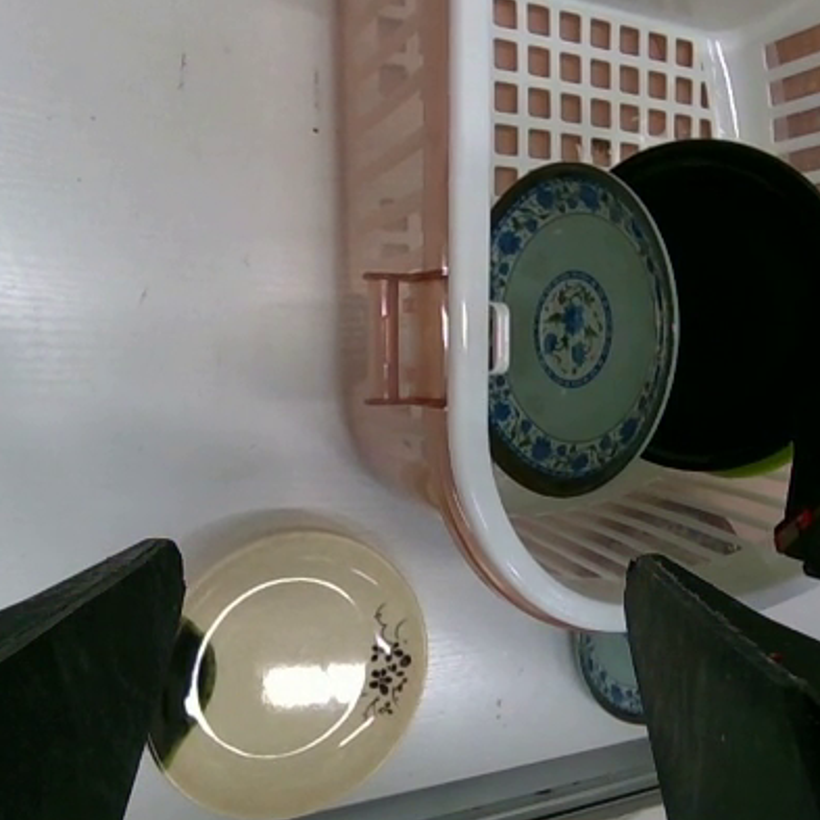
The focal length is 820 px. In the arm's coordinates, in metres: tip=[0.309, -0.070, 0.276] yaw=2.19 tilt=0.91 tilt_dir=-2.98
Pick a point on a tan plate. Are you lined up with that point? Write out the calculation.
Tan plate: at (297, 672)
Where the gripper would land, going straight down: (136, 457)
Offset right in the picture ≈ 0.078 m
Offset up in the picture ≈ -0.117 m
Picture right, in the arm's axes = (cos(yaw), sin(yaw)) = (cos(2.19), sin(2.19)) = (-0.580, 0.814)
Picture up, in the arm's axes = (-sin(yaw), cos(yaw)) = (-0.814, -0.580)
Move = offset right × picture right + offset up × picture up = 0.078 × (-0.580, 0.814) + (-0.117) × (-0.814, -0.580) = (0.050, 0.131) m
Goal = tip + move = (0.309, -0.070) + (0.050, 0.131) = (0.359, 0.061) m
Length of the move = √(0.050² + 0.131²) = 0.140 m
Lined up (within 0.02 m)? 0.140 ≥ 0.02, so no
